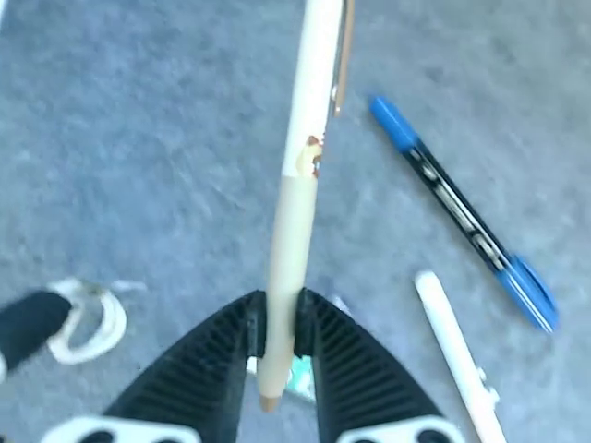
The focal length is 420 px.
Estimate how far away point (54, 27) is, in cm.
18.1
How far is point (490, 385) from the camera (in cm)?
22.1
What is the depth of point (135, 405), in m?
0.081
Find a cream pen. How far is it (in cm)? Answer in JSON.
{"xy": [300, 167], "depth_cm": 11.7}
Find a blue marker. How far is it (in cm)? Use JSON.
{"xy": [463, 217], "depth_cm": 18.8}
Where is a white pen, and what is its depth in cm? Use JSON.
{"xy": [453, 355], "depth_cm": 20.9}
